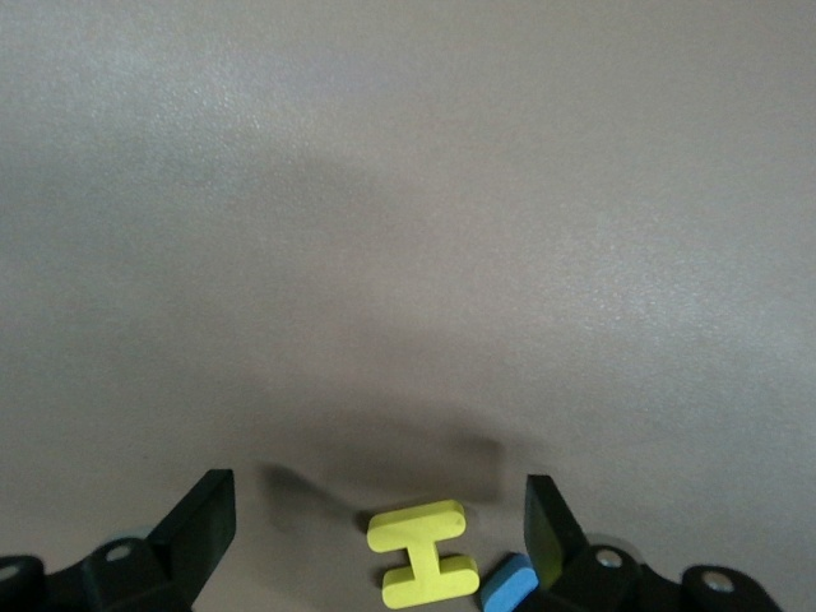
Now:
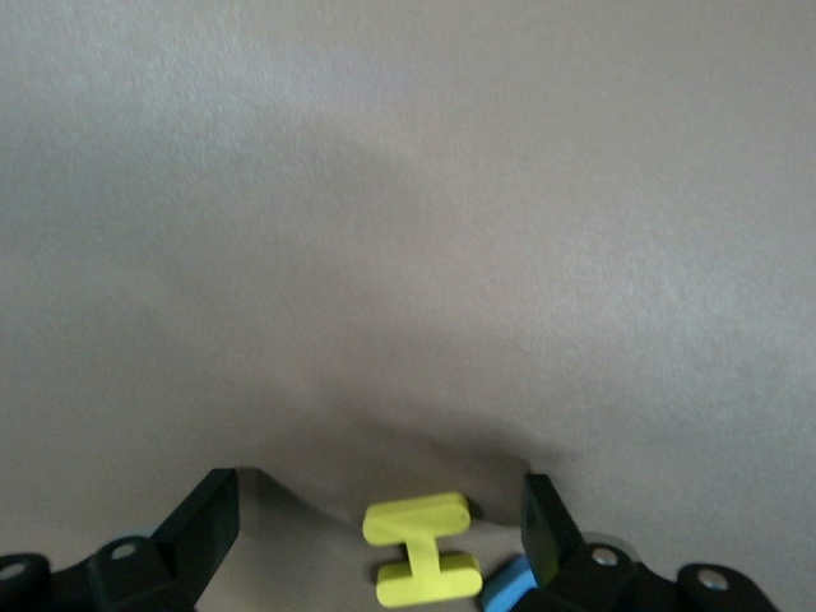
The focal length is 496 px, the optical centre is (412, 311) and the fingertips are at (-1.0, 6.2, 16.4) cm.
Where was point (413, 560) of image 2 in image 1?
[415, 564]
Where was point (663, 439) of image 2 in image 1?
[640, 440]
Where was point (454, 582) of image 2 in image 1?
[453, 582]
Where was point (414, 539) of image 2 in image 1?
[415, 544]
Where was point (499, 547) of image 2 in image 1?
[495, 545]
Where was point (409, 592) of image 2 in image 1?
[413, 593]
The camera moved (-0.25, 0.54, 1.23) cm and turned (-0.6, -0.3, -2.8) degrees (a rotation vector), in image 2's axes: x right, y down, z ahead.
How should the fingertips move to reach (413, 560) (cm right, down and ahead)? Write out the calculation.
Same point in image 1: (415, 564)
Lens distortion: small
Corrected for the turn = (415, 564) rotated by (0.6, 0.3, 2.8) degrees = (405, 557)
Disparity in x = 405 - 413 = -8 px, too small to triangulate
Depth by eye ≈ 14.4 cm
Right of the camera = (x - centre x) * depth / focal length = (413 - 412) * 14.4 / 496 = 0.0 cm
Down from the camera = (y - centre y) * depth / focal length = (560 - 311) * 14.4 / 496 = 7.2 cm
Offset = (right, down, depth) - fingertips = (0.0, 7.2, 14.4) - (-1.0, 6.2, 16.4) = (1.0, 1.0, -2.0) cm
Between the fingers? yes
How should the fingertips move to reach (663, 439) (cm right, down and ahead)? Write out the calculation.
Same point in image 1: (640, 440)
Lens distortion: small
Corrected for the turn = (640, 440) rotated by (0.6, 0.3, 2.8) degrees = (636, 446)
Disparity in x = 636 - 663 = -27 px
Pixels from centre = 636 - 412 = 224 px
Depth = (focal length * move right - pixels from centre * move ahead) / disparity = (496 * (-0.25) - 224 * 1.23) / (-27) = (-124 - 275.52) / (-27) = -399.52 / (-27) = 14.8 cm
Right of the camera = (x - centre x) * depth / focal length = (663 - 412) * 14.8 / 496 = 7.5 cm
Down from the camera = (y - centre y) * depth / focal length = (439 - 311) * 14.8 / 496 = 3.8 cm
Offset = (right, down, depth) - fingertips = (7.5, 3.8, 14.8) - (-1.0, 6.2, 16.4) = (8.5, -2.4, -1.6) cm
Between the fingers? no
